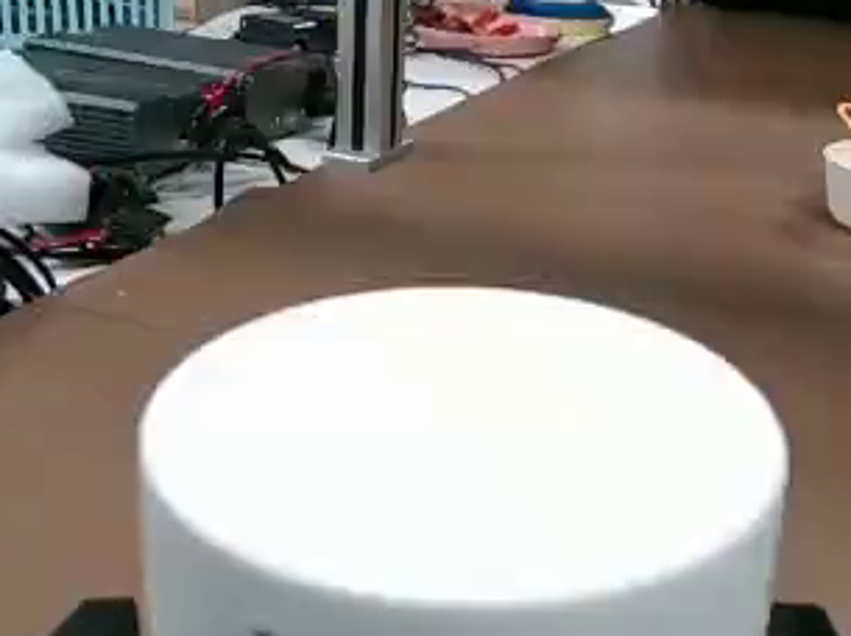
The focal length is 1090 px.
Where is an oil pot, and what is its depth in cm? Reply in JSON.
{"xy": [461, 587], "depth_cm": 7.9}
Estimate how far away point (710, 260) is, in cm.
66.7
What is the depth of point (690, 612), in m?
0.09
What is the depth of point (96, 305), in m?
0.55
